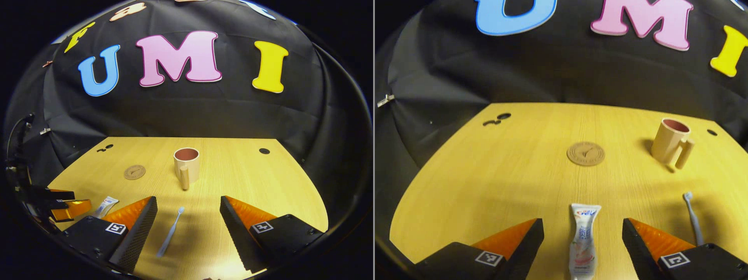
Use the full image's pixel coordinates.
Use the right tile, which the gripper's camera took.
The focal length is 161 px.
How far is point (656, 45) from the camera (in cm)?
39.4
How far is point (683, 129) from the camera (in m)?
0.342
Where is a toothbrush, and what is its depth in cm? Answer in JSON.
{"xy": [692, 217], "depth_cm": 24.2}
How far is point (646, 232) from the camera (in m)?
0.111
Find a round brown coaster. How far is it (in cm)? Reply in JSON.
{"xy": [585, 154], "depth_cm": 37.8}
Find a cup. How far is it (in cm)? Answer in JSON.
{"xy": [670, 142], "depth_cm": 33.3}
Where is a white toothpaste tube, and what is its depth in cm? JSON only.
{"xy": [582, 245], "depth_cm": 19.3}
